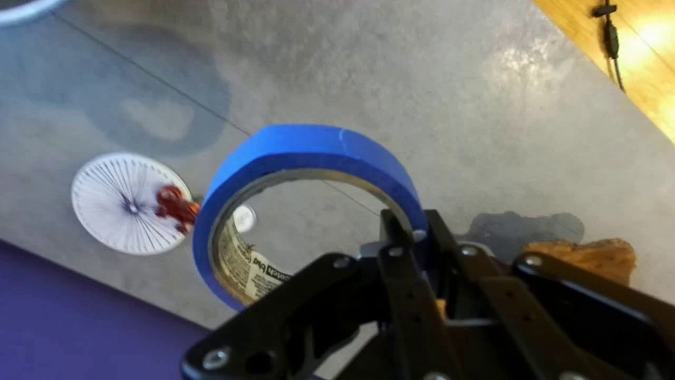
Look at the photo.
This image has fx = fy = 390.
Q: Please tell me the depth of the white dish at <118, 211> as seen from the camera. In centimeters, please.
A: About 36.5 cm
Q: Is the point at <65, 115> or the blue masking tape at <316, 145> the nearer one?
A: The blue masking tape at <316, 145>
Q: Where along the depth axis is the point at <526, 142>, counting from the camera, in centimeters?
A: About 35.4 cm
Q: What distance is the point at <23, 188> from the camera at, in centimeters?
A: About 35.3 cm
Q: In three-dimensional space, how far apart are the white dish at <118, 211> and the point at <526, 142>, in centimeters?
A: About 38.5 cm
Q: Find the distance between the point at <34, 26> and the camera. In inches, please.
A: About 11.6 in
